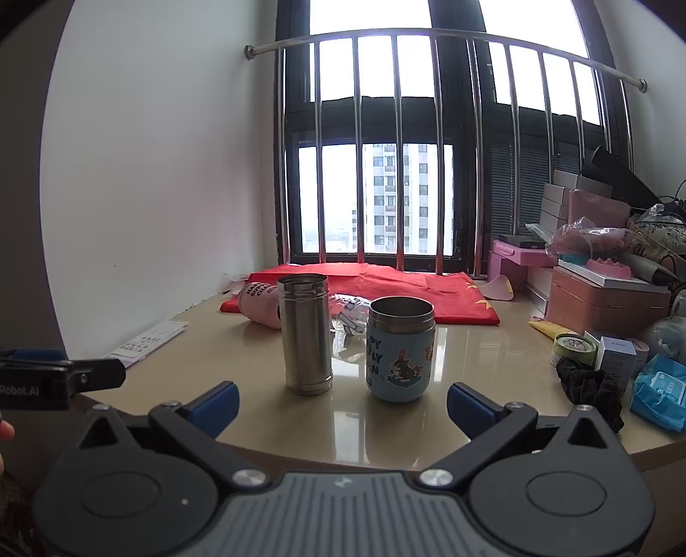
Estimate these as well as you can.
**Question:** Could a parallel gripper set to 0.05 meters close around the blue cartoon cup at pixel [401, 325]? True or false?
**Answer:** false

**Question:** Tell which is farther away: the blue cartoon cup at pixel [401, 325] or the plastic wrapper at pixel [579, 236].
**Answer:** the plastic wrapper

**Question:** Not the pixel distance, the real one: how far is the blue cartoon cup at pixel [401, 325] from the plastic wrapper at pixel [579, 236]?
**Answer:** 0.497 meters

